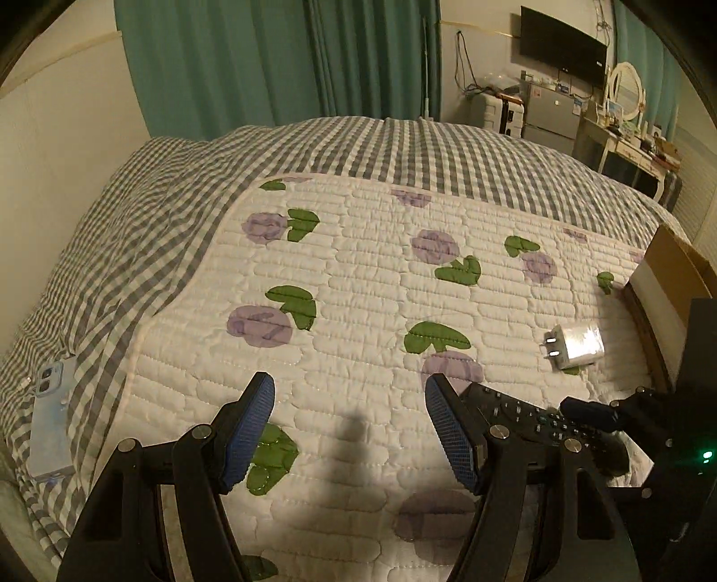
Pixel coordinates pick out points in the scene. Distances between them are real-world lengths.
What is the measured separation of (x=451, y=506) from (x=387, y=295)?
16.1cm

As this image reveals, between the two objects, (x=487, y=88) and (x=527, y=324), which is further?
(x=487, y=88)

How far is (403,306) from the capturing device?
0.713 ft

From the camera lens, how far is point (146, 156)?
0.50m

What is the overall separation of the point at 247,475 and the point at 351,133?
0.46 meters

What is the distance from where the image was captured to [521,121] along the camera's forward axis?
1151 mm

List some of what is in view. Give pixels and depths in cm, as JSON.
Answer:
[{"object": "bed quilt", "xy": [359, 278], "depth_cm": 22.9}]

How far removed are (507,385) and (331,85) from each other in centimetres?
227.3

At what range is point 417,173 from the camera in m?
0.31

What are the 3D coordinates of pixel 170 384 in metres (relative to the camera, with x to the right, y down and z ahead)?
(-0.112, 0.049, 0.143)

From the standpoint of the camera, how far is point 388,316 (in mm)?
211

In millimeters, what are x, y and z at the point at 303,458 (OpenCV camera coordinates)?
(-25, 85, 137)

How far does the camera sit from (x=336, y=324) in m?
0.20

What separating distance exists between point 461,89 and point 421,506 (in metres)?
2.24

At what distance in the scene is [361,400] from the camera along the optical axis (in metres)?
0.17

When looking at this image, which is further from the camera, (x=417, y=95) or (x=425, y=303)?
(x=417, y=95)

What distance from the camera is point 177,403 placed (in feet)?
0.46

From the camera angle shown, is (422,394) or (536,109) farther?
(536,109)
